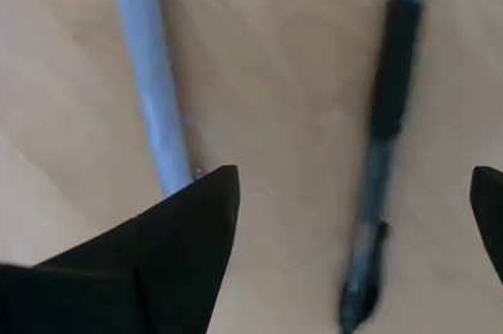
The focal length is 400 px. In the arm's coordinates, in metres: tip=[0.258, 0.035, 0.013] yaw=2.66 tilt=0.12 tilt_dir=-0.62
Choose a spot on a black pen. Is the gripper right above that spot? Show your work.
Black pen: at (381, 156)
Spot straight below the gripper: (354, 148)
Gap right in the picture ≈ 0.008 m
Gap up in the picture ≈ -0.003 m
Picture right, in the arm's axes = (cos(yaw), sin(yaw)) = (cos(2.66), sin(2.66)) = (-0.886, 0.463)
Picture up, in the arm's axes = (-sin(yaw), cos(yaw)) = (-0.463, -0.886)
Move = gap right × picture right + gap up × picture up = 0.008 × (-0.886, 0.463) + (-0.003) × (-0.463, -0.886) = (-0.006, 0.006) m
New position = tip + move = (0.258, 0.035) + (-0.006, 0.006) = (0.252, 0.041) m
Length of the move = √((-0.006)² + 0.006²) = 0.008 m
Lined up (within 0.02 m)? 0.008 < 0.02, so yes
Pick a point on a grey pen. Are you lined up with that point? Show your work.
Grey pen: at (144, 67)
Spot straight below the gripper: (354, 148)
Gap right in the picture ≈ -0.061 m
Gap up in the picture ≈ 0.027 m
Picture right, in the arm's axes = (cos(yaw), sin(yaw)) = (cos(2.66), sin(2.66)) = (-0.886, 0.463)
Picture up, in the arm's axes = (-sin(yaw), cos(yaw)) = (-0.463, -0.886)
Move = gap right × picture right + gap up × picture up = -0.061 × (-0.886, 0.463) + 0.027 × (-0.463, -0.886) = (0.042, -0.052) m
New position = tip + move = (0.258, 0.035) + (0.042, -0.052) = (0.300, -0.017) m
Length of the move = √(0.042² + (-0.052)²) = 0.067 m
Lined up (within 0.02 m)? 0.067 ≥ 0.02, so no
